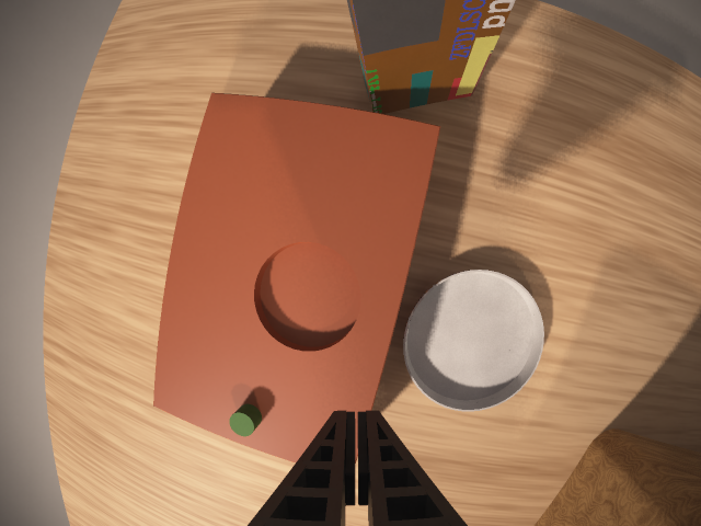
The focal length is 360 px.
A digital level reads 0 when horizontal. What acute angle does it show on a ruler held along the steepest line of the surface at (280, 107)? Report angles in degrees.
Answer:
0
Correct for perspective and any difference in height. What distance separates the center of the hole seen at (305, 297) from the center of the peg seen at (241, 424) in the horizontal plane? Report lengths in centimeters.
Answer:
7
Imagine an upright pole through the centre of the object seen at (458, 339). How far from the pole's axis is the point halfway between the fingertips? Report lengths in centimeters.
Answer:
6
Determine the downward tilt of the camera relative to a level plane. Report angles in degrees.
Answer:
83
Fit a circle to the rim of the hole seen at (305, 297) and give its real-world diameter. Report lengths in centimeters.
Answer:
5
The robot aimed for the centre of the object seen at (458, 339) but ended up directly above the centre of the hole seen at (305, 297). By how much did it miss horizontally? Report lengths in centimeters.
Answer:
9
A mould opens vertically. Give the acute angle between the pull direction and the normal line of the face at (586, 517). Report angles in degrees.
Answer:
90
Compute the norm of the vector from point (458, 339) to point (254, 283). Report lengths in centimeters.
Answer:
11
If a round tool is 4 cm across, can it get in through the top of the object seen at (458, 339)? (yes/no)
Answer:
yes
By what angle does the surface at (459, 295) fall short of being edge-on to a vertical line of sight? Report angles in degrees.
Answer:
90
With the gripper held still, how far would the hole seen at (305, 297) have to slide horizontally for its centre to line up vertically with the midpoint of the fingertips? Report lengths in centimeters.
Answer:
4
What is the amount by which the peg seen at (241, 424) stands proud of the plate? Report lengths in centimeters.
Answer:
1
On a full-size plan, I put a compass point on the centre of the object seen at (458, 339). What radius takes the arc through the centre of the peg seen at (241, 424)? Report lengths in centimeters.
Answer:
12
